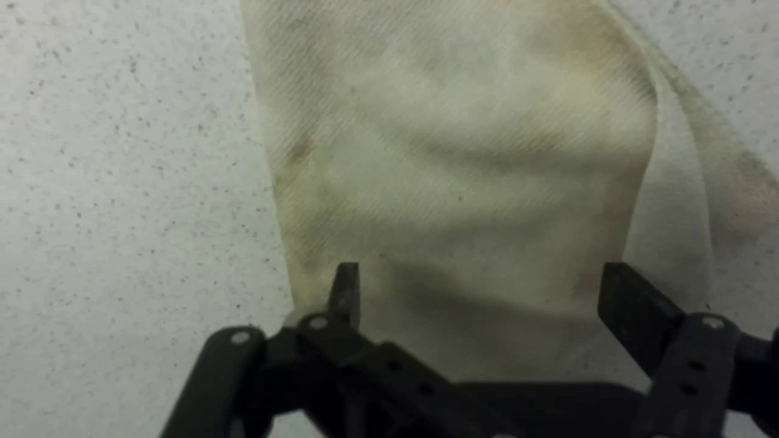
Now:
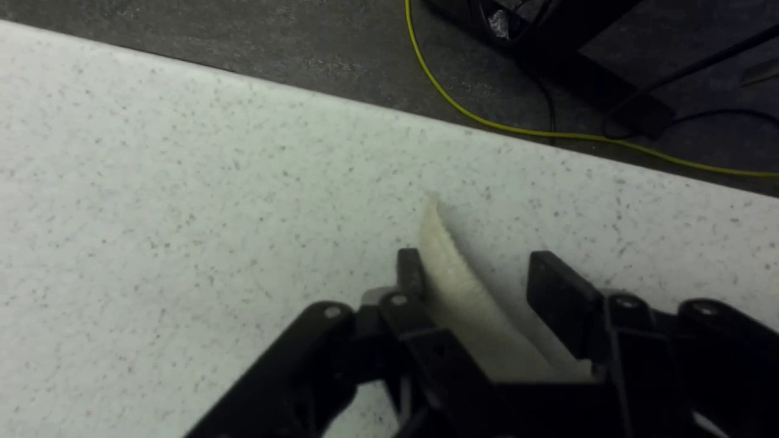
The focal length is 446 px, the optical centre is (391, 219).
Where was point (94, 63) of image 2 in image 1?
out of view
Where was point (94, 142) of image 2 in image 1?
out of view
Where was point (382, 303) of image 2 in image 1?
on the gripper
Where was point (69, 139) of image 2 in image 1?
out of view
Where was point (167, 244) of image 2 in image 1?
out of view
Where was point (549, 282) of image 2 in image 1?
on the gripper
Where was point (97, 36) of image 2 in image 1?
out of view
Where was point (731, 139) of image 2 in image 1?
out of view
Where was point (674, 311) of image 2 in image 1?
on the gripper
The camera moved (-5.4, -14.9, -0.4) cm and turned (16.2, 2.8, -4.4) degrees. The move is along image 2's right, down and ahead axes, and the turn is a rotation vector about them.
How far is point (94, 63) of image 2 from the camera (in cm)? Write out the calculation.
Match in image 1: out of view, so can't triangulate
Depth ≈ 17.1 cm
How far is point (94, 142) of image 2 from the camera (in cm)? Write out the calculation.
Match in image 1: out of view, so can't triangulate
Depth ≈ 17.4 cm
